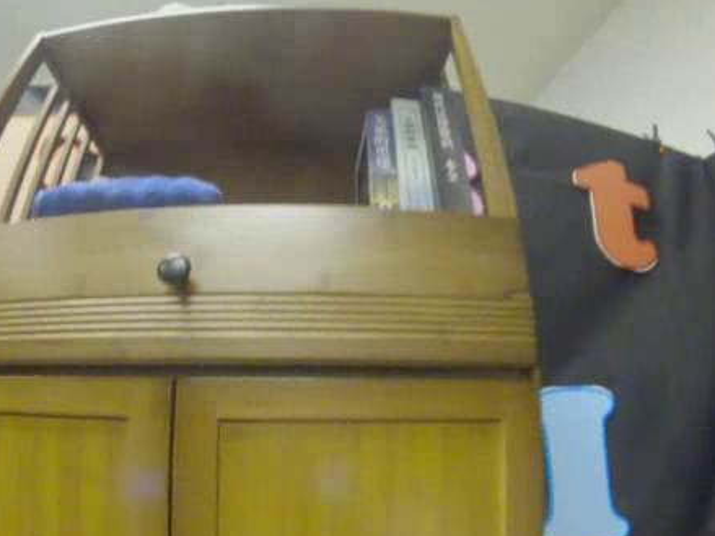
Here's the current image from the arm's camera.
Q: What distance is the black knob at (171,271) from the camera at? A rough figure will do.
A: 0.38 meters.
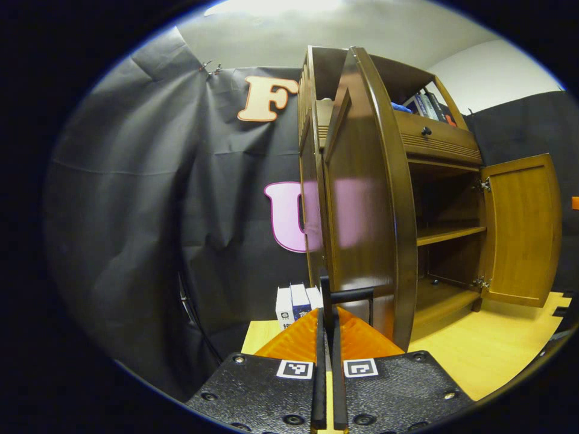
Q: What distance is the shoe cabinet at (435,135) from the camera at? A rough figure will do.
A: 0.35 meters.
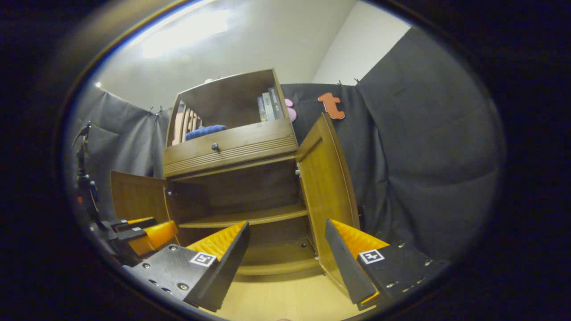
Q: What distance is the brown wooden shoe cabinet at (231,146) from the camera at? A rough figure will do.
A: 0.48 meters.
